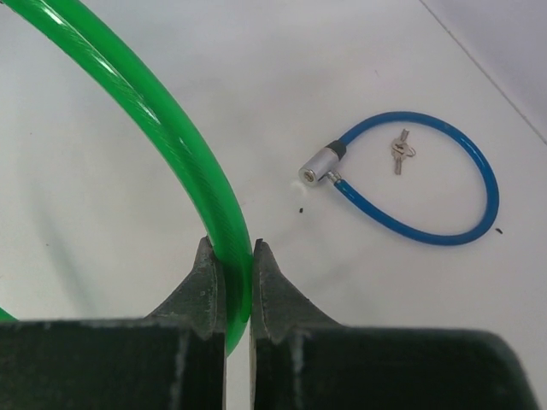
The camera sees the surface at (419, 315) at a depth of 380 mm.
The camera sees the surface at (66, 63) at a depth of 371 mm.
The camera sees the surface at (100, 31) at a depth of 80 mm.
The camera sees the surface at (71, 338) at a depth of 32 mm.
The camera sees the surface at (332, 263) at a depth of 373 mm.
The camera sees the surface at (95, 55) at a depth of 79 mm.
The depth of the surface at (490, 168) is 479 mm.
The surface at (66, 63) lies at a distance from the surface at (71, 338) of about 426 mm.
